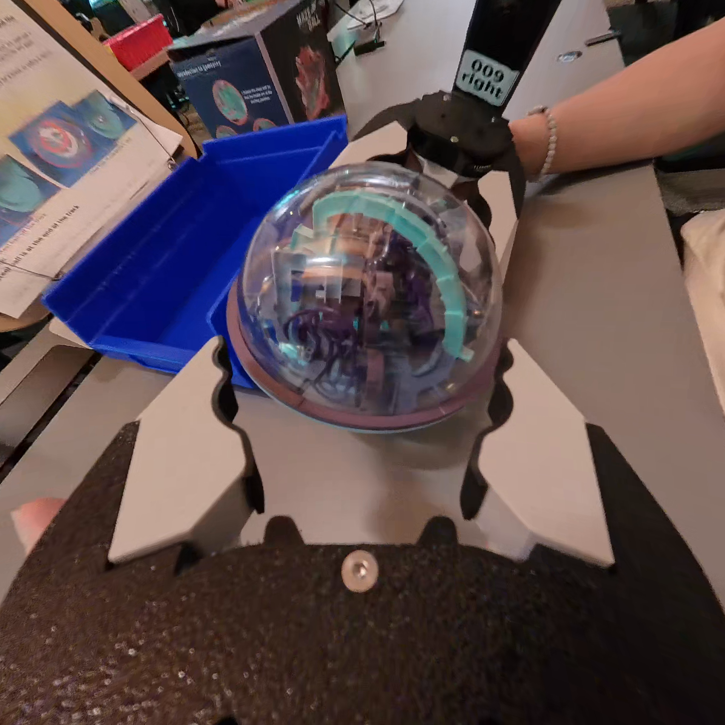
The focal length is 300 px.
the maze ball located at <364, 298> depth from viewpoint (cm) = 13.0
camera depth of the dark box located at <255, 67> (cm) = 40.0
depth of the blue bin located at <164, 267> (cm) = 36.8
